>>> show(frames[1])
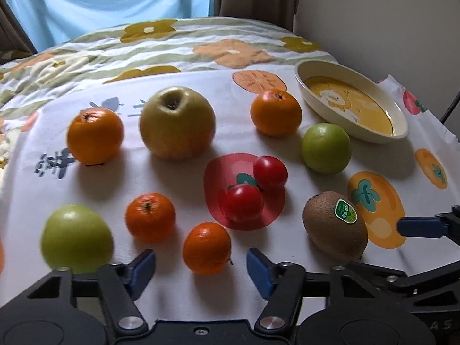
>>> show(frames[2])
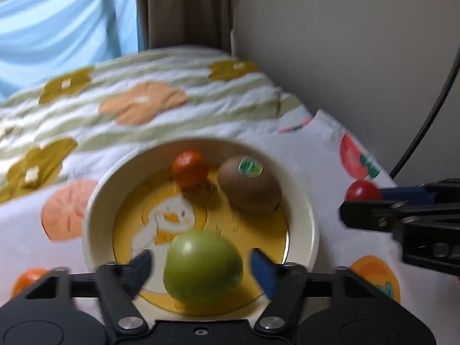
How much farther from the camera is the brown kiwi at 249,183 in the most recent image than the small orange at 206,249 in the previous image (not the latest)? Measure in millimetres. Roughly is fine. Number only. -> 52
